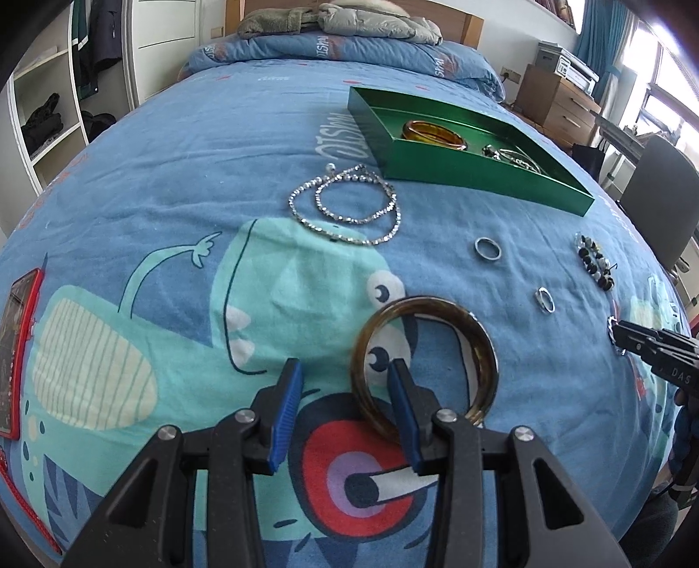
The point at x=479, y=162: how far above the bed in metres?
About 0.027 m.
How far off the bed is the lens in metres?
About 0.117 m.
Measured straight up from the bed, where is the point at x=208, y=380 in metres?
About 0.000 m.
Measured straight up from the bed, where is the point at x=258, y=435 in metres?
About 0.031 m.
